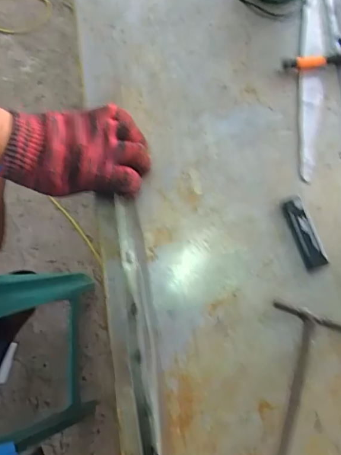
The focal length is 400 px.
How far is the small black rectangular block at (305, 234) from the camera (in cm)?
42.6
